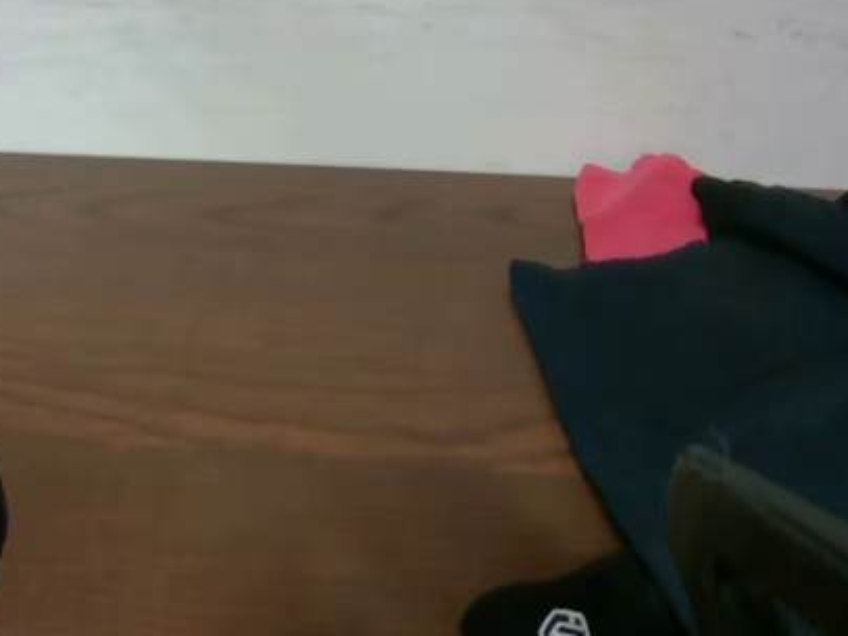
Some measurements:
Projected onto the approach axis, the distance from the fingertips to the blue cloth seen at <790, 345> comes to 8.9 inches.
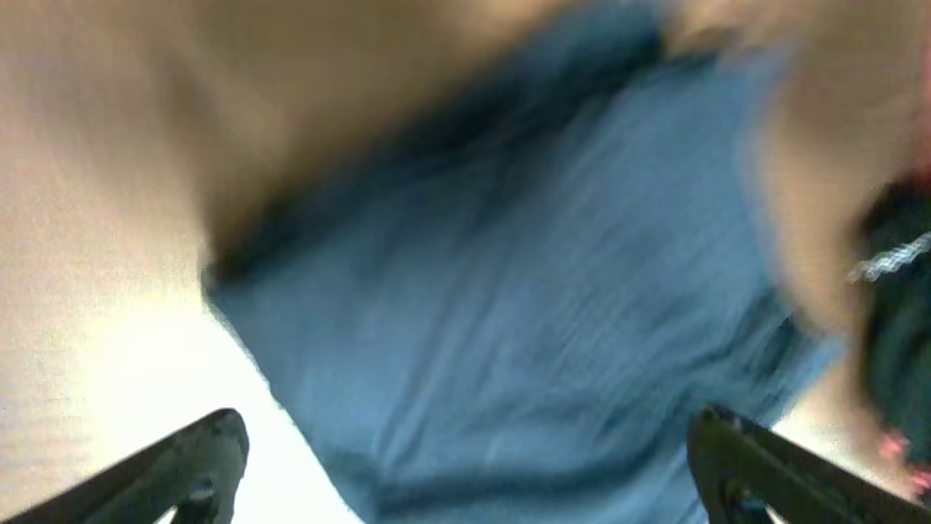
Projected onto the approach axis, the distance from the fingertips to the blue cloth seen at <499, 304> comes to 5.2 inches.
